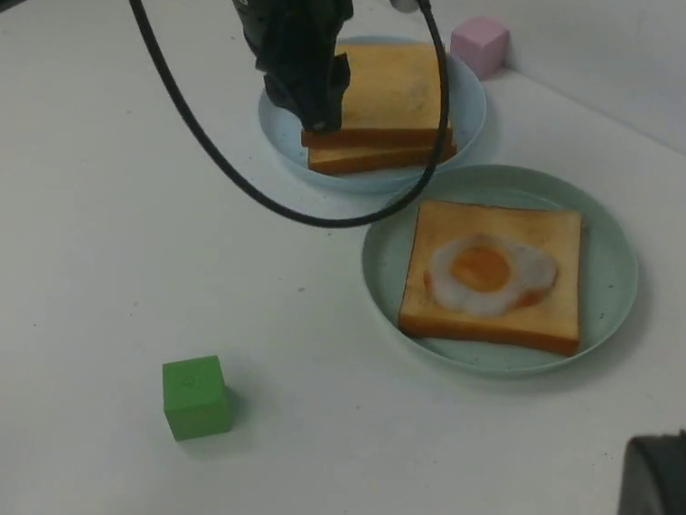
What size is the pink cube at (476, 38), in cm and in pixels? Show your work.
Real size ~ 4.9 cm
Edge pixels: (461, 25), (503, 62)
Apparent size = sqrt((503 - 461)**2 + (62 - 25)**2) = 56 px
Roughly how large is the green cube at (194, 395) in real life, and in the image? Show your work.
Real size ~ 4.7 cm
Edge pixels: (188, 360), (202, 435)
Apparent size = sqrt((202 - 188)**2 + (435 - 360)**2) = 76 px
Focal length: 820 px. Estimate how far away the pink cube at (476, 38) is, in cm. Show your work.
Distance = focal length * real size / apparent size = 820 * 4.9 / 56 = 71.8 cm
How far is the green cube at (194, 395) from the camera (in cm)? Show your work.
Distance = focal length * real size / apparent size = 820 * 4.7 / 76 = 50.7 cm
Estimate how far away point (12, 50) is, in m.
0.772
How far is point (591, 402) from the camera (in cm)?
51.2
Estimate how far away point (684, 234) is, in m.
0.598
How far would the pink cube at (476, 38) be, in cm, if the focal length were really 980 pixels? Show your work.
Distance = focal length * real size / apparent size = 980 * 4.9 / 56 = 85.8 cm
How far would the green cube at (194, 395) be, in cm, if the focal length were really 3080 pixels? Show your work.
Distance = focal length * real size / apparent size = 3080 * 4.7 / 76 = 190.5 cm
